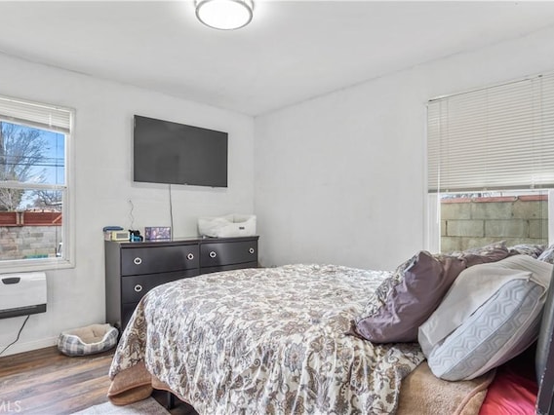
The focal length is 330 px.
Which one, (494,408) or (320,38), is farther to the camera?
(320,38)

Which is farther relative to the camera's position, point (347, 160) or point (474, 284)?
point (347, 160)

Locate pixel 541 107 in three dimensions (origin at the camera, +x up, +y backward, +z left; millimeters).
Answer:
(720, -2452, -1904)

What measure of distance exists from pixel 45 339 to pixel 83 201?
4.25 ft

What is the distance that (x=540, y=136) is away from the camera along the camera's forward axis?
2.45 m

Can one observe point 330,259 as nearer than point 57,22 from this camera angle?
No

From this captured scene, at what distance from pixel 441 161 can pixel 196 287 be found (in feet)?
7.49

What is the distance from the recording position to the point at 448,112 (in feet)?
9.41

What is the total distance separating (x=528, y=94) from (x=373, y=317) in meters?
2.28

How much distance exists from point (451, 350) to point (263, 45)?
243cm

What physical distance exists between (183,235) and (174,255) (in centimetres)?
64

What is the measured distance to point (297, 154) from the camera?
4036mm

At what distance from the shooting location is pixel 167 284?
215 cm

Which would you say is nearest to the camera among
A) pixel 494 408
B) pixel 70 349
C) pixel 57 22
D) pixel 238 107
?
pixel 494 408

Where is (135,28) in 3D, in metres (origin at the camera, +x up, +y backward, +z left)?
(1.30, -2.35, 1.03)

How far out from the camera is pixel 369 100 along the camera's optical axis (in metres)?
3.38

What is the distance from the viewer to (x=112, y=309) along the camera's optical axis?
3108 mm

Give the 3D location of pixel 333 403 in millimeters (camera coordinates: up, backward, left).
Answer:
(-671, -1134, -190)

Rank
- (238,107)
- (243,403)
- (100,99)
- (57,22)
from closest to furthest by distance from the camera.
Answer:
1. (243,403)
2. (57,22)
3. (100,99)
4. (238,107)

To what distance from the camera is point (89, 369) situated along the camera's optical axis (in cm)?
248

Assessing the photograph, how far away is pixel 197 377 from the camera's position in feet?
5.24

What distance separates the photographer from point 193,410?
197 centimetres

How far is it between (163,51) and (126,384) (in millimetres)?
2494
